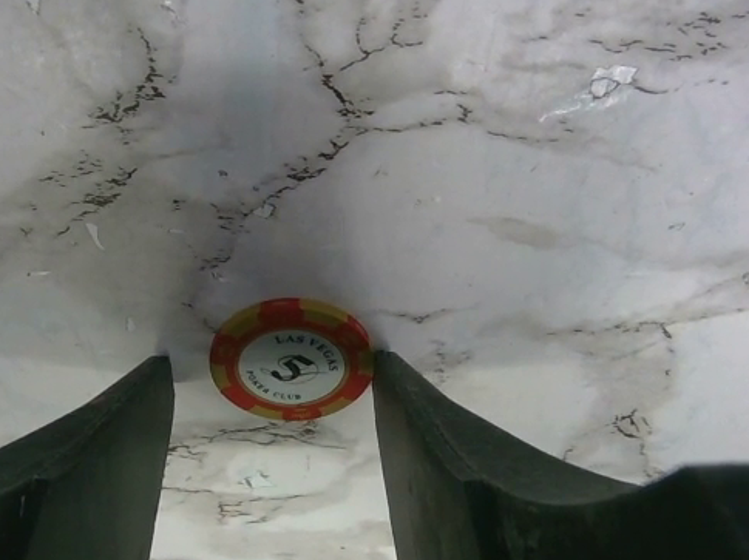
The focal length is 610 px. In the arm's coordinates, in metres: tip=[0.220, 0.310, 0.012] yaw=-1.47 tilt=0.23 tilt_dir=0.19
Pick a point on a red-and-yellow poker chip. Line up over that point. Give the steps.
Red-and-yellow poker chip: at (291, 360)
Spot straight below the gripper: (272, 367)
Error right in the image ~ 0.005 m
Error up in the image ~ 0.003 m
Image right, in the arm's axes = (cos(yaw), sin(yaw)) = (cos(-1.47), sin(-1.47)) = (0.101, -0.995)
Image up, in the arm's axes = (-sin(yaw), cos(yaw)) = (0.995, 0.101)
Move = error right * image right + error up * image up = 0.005 * (0.101, -0.995) + 0.003 * (0.995, 0.101) = (0.003, -0.005) m
New position = tip + move = (0.220, 0.310) + (0.003, -0.005) = (0.223, 0.305) m
Length of the move = sqrt(0.003**2 + (-0.005)**2) = 0.006 m
Lined up before the move (within 0.02 m)? 0.006 < 0.02, so yes
